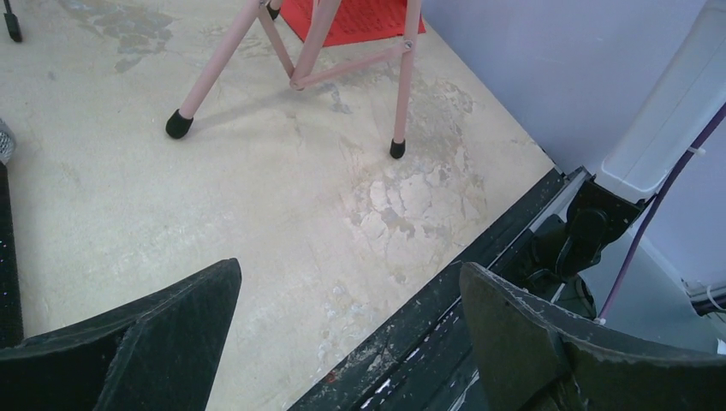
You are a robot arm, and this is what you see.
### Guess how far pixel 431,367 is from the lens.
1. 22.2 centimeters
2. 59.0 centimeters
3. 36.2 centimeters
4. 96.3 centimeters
3

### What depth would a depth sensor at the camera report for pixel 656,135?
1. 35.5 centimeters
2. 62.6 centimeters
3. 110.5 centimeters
1

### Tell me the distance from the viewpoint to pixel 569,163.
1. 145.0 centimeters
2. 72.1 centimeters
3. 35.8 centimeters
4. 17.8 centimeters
2

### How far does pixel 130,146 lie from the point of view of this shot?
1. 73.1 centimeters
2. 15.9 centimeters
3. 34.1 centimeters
3

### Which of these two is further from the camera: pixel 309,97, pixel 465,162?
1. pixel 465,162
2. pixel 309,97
1

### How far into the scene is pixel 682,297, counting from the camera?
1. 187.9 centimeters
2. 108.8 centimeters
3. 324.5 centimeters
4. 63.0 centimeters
4

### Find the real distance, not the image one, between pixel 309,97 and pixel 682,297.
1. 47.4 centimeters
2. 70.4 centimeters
2

